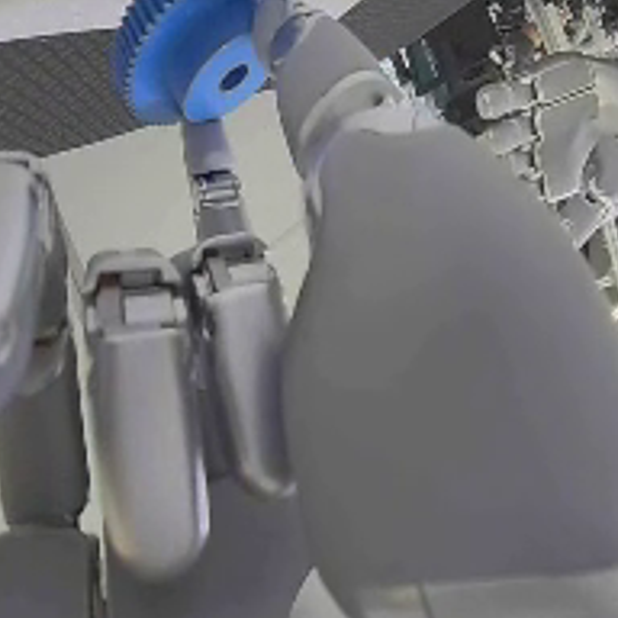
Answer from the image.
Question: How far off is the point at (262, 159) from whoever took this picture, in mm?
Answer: 1201 millimetres

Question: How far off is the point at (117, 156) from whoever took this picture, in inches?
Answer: 39.4 inches

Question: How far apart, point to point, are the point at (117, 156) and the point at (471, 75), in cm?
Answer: 141.2 centimetres

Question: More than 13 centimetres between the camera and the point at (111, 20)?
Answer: yes

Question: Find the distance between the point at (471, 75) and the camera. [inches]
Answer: 64.2 inches

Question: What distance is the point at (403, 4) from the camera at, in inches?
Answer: 16.6 inches

